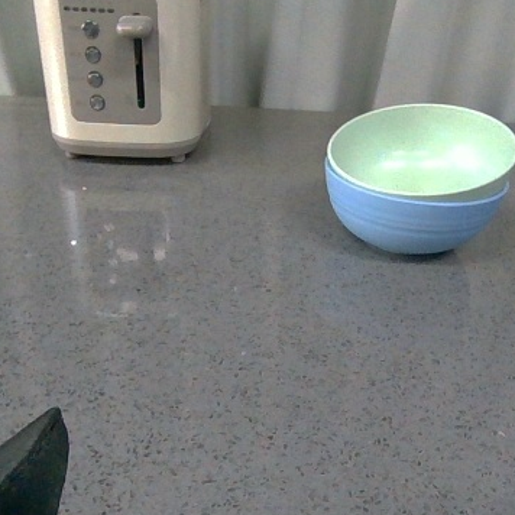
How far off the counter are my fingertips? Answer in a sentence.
I'd estimate 12.3 centimeters.
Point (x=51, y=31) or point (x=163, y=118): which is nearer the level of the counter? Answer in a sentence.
Point (x=163, y=118) is lower.
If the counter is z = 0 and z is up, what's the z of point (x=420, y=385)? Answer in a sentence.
Its height is 0.0 centimeters.
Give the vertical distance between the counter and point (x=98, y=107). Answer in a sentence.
It's 6.3 centimeters up.
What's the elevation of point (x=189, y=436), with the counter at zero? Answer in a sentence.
It's 0.0 centimeters up.
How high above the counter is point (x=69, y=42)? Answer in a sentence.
It's 11.8 centimeters up.
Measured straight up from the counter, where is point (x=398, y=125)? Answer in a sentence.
It's 7.6 centimeters up.
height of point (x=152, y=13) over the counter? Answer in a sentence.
It's 14.3 centimeters up.
